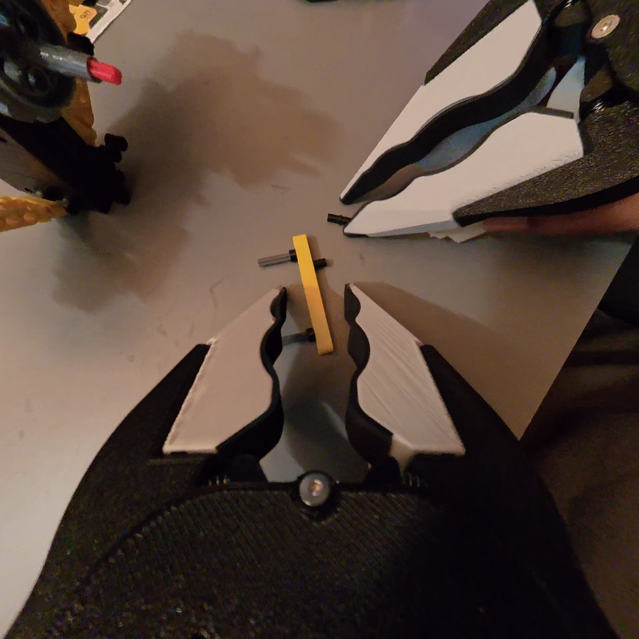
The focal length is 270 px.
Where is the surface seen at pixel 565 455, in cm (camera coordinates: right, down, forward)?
(11.9, 6.6, 13.0)

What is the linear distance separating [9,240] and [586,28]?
28.7cm

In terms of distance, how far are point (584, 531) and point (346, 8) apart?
35.8 cm

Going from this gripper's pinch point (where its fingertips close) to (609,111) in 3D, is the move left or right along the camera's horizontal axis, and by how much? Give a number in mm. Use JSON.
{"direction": "right", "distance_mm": 89}

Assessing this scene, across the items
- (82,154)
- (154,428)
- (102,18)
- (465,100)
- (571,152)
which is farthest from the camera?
(102,18)

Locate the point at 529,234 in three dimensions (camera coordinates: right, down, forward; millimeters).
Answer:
(131, -53, 168)

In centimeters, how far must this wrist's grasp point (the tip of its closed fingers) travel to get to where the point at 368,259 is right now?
3.8

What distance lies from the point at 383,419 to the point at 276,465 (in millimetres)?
90

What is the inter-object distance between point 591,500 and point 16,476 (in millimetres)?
265

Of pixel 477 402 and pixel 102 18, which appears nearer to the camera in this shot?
pixel 477 402

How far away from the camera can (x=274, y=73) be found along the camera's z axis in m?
0.194

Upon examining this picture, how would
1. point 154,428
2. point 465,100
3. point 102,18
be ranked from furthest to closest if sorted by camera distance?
point 102,18
point 465,100
point 154,428

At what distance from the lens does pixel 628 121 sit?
7.9 cm

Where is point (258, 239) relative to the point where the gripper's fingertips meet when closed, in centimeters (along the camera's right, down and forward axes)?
(-3.8, -3.5, 1.1)

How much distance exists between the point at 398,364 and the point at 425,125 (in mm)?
112

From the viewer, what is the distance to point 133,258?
15.9cm

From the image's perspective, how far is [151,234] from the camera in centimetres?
16.3

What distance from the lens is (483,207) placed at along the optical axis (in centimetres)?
10.5

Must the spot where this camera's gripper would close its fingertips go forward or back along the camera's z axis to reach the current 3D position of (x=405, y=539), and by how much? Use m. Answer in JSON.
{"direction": "back", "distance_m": 0.107}

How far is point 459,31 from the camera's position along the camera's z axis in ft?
0.680

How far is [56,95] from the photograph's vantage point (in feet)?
0.320

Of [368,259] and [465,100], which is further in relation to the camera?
[368,259]

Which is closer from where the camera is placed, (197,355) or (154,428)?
(154,428)

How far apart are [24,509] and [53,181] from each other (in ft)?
0.536

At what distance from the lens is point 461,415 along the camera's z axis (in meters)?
0.071

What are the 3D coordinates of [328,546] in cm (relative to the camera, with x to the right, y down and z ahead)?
(0.2, 3.8, 4.5)

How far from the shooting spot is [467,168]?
10.9 cm
